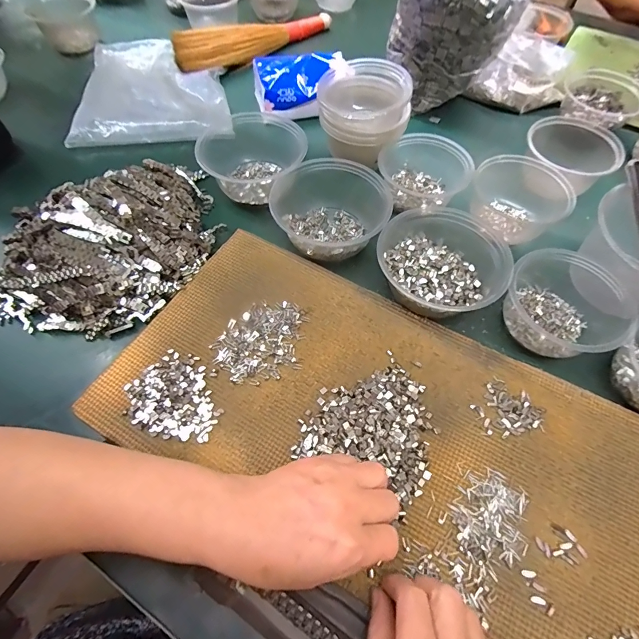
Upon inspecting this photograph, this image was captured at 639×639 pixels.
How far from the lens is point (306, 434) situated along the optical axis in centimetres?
32.6

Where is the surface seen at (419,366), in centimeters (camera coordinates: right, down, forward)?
(10.2, 4.8, 36.9)

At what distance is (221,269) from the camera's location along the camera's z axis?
419 millimetres

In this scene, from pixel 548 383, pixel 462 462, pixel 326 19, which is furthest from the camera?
pixel 326 19

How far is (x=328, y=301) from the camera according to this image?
0.40 metres

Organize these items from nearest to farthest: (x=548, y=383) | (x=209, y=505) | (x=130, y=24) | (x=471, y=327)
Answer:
(x=209, y=505) → (x=548, y=383) → (x=471, y=327) → (x=130, y=24)

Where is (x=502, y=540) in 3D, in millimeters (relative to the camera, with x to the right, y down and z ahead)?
(147, 178, 291)

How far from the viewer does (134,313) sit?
382 millimetres

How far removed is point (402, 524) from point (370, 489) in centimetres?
7.2

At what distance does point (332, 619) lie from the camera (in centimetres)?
25.6

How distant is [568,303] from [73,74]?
0.85 meters

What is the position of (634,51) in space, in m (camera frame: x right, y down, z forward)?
(0.565, -0.481, 0.648)

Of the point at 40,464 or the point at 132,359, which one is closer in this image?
the point at 40,464

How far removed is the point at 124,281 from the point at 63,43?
1.910 feet

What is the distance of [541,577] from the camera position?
280 millimetres

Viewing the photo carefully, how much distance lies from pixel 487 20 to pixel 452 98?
0.12m

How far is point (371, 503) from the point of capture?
0.25 meters

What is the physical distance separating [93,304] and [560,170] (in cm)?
55.0

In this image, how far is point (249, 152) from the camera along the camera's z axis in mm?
571

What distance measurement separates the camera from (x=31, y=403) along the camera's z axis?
34.9 centimetres

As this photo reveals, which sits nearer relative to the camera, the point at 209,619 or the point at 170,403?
the point at 209,619

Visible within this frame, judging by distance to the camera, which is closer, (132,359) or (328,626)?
(328,626)

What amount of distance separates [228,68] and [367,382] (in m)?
0.60
